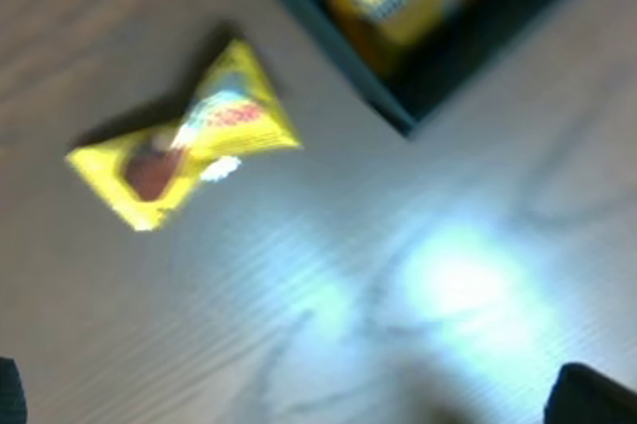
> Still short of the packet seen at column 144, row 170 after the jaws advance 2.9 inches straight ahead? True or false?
True
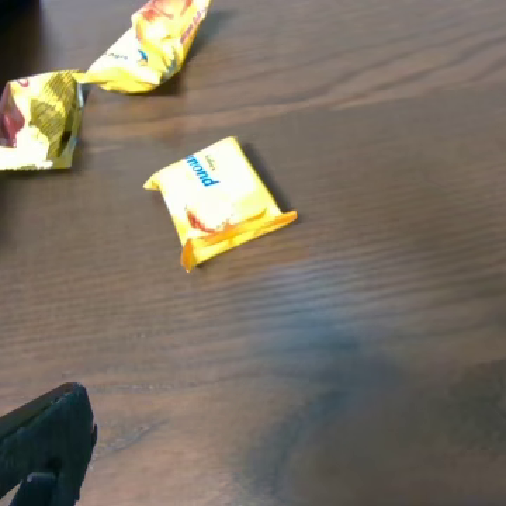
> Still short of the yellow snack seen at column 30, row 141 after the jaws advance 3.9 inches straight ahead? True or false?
True
